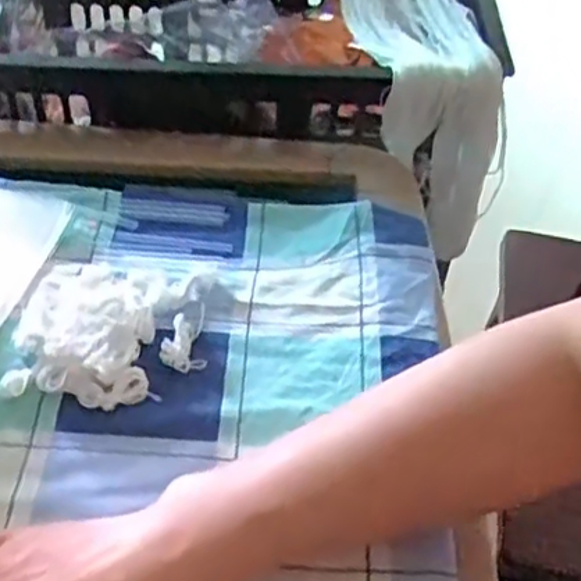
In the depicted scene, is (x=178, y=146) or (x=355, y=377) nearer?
(x=355, y=377)

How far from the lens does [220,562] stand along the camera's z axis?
35.1 centimetres

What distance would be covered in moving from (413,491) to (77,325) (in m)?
0.208

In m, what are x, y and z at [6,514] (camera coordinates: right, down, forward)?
(-0.143, 0.113, 0.405)

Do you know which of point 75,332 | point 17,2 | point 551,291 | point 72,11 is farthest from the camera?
point 551,291

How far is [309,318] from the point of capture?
49.4cm

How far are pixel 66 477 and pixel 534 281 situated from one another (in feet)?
2.523

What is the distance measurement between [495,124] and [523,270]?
46.3 cm

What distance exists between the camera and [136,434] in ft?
1.431

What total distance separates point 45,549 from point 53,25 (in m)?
0.675

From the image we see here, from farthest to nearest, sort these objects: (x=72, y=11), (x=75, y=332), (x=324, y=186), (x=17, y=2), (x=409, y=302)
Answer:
(x=72, y=11) → (x=17, y=2) → (x=324, y=186) → (x=409, y=302) → (x=75, y=332)

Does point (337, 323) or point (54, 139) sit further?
point (54, 139)

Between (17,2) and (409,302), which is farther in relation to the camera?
(17,2)

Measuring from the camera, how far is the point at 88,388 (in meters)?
0.443

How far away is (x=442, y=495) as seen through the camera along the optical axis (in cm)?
37.6

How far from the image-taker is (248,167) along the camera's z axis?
593 millimetres

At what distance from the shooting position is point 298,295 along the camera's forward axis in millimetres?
508

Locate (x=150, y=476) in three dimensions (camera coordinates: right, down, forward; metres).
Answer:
(-0.072, 0.096, 0.422)

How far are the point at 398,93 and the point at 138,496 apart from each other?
35.8cm

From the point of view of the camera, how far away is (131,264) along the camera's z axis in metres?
0.517

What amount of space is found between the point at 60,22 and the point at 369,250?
533 millimetres

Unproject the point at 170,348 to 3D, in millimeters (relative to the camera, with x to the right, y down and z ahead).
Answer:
(-69, 33, 462)

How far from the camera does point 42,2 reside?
0.847 metres
